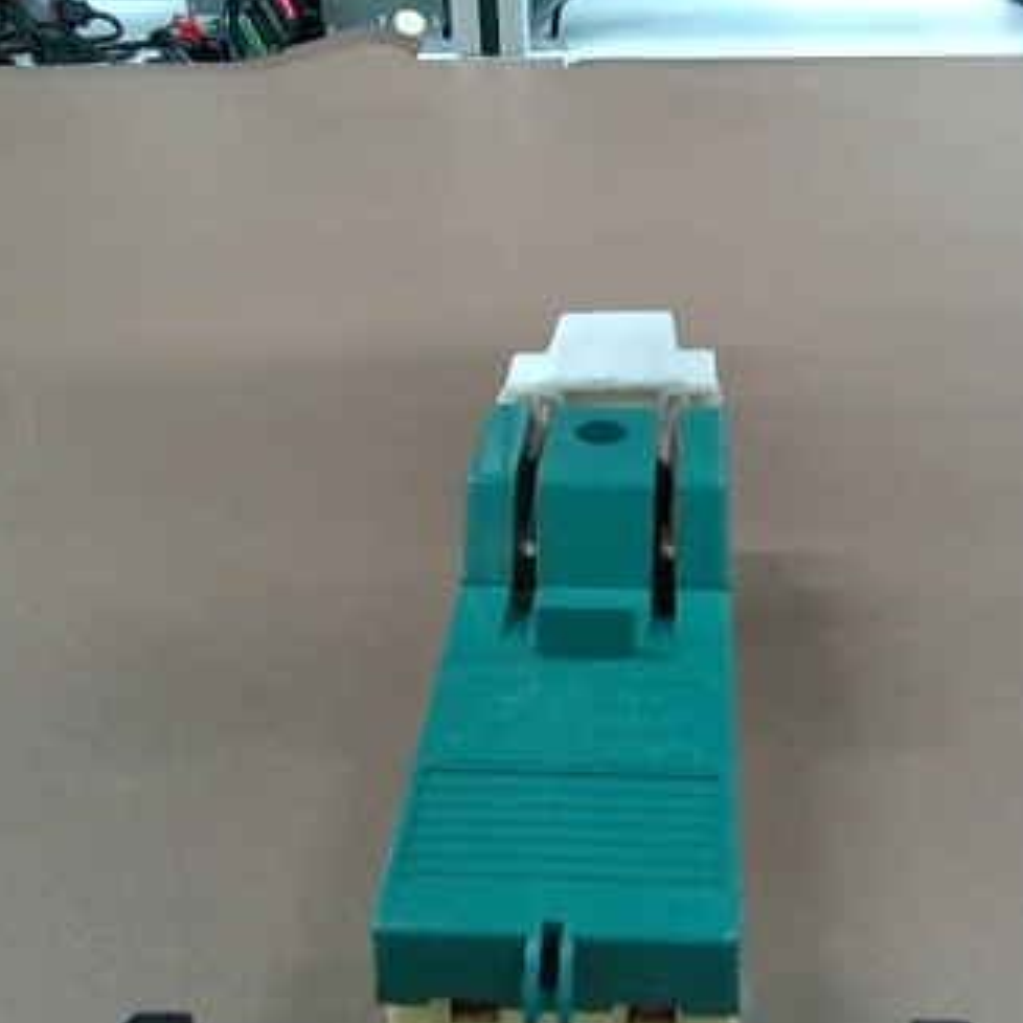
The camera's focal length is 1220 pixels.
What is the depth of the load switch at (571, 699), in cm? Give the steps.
Real size ≈ 4.2 cm
Edges: (431, 699), (735, 699)
Size in the image = 735 - 431 = 304 px
Depth = focal length * real size / size in the image = 1220 * 4.2 / 304 = 16.9 cm
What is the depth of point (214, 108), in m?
0.586
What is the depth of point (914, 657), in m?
0.229
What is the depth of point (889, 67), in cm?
64.9
